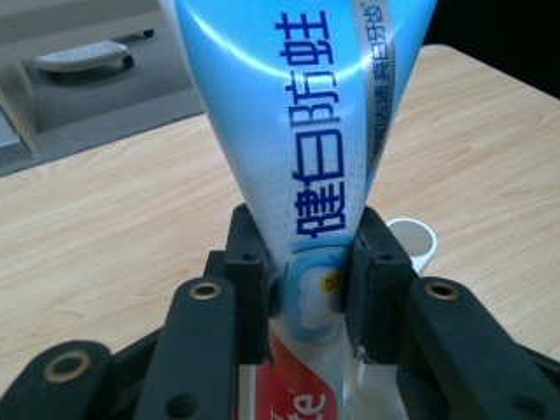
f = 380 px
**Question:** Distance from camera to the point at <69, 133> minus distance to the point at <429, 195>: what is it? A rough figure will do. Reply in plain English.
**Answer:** Depth difference is 121 centimetres.

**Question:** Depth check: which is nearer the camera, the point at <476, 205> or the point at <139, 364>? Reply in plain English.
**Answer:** The point at <139, 364>, it seems.

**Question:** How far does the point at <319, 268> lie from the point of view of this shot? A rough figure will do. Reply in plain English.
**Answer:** 9 centimetres, roughly.

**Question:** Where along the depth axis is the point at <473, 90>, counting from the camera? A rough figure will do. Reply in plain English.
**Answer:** It's roughly 42 centimetres from the lens.

